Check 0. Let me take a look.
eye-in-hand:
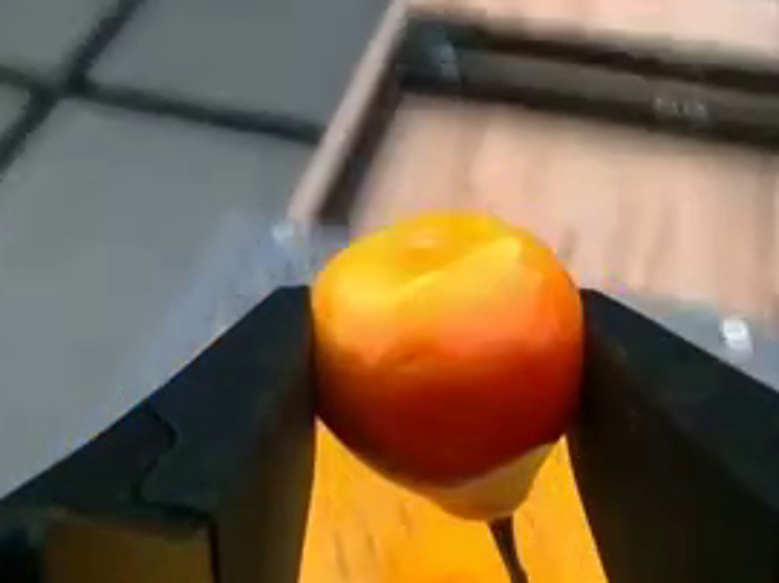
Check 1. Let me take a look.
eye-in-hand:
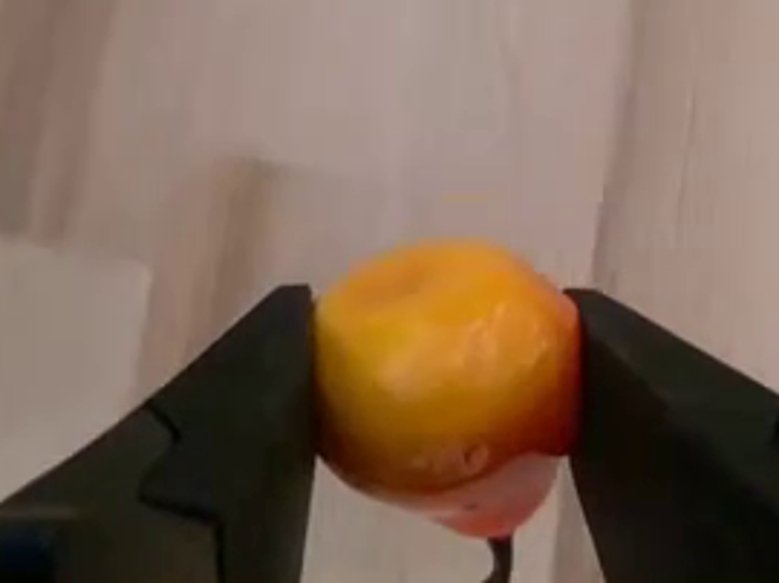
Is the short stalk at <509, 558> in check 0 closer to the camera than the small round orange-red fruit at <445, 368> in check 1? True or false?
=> false
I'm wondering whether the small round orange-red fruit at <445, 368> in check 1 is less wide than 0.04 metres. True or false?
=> true
